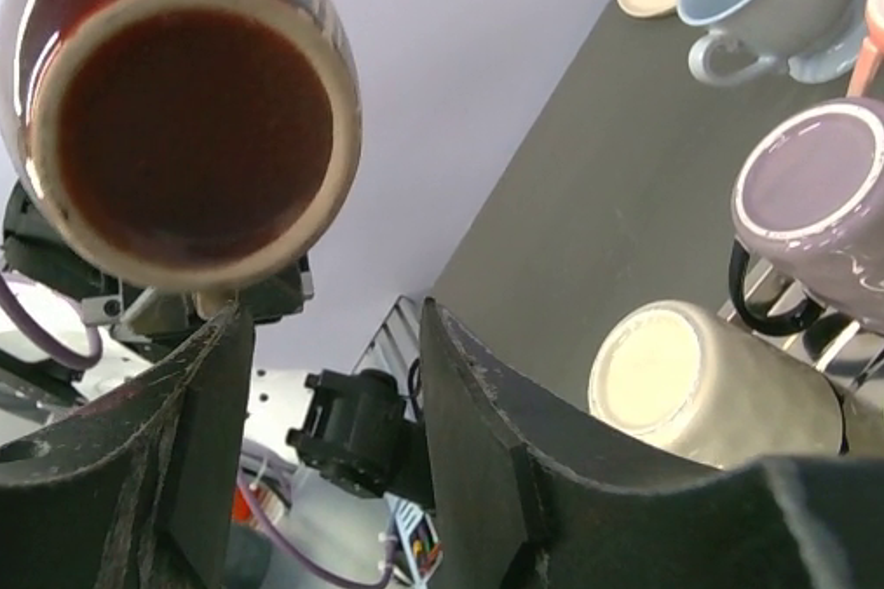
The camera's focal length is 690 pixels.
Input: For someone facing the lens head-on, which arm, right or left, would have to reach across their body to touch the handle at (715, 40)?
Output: Right
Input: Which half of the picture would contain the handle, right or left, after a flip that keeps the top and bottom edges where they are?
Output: Left
